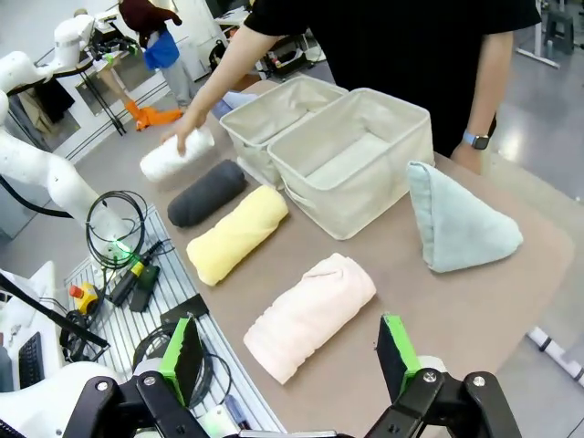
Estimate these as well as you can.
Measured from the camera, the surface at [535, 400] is 92.6 cm away.
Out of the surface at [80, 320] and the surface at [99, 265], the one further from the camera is the surface at [99, 265].
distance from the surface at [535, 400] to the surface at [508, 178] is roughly 122.5 cm
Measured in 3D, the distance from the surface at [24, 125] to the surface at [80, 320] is 371.6 cm.
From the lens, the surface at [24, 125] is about 297.6 cm away.
